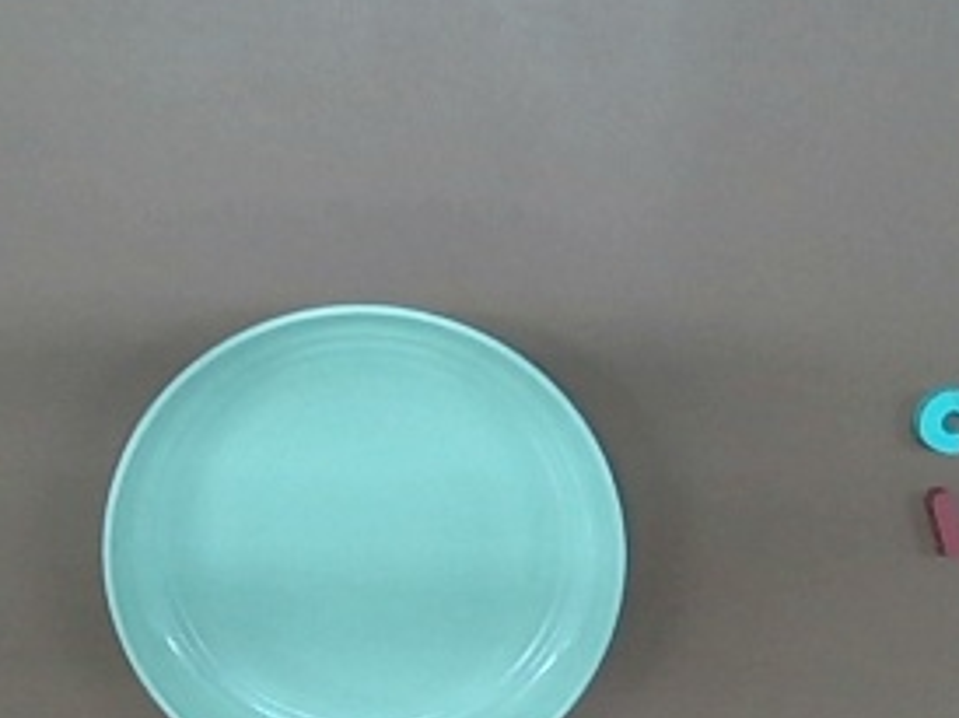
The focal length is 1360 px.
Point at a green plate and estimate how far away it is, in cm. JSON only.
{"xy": [362, 544], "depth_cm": 53.4}
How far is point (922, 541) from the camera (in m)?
0.536
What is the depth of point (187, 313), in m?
0.517
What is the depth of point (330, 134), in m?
0.500
